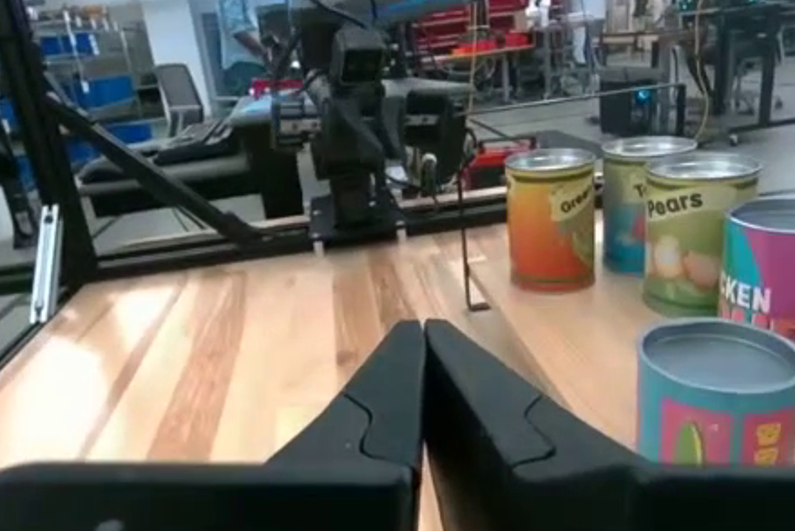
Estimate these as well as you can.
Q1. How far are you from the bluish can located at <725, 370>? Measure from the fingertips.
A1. 8.3 in.

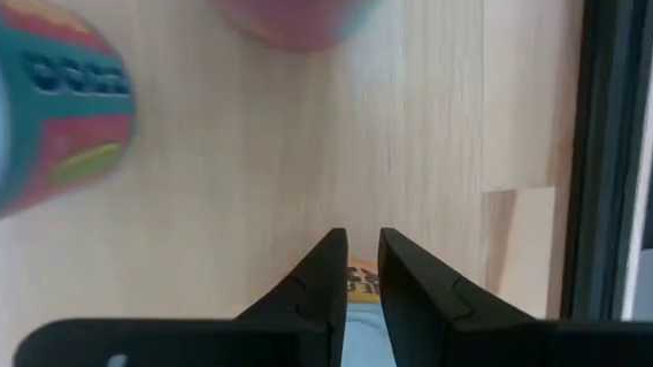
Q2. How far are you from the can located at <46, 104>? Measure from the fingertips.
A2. 3.4 in.

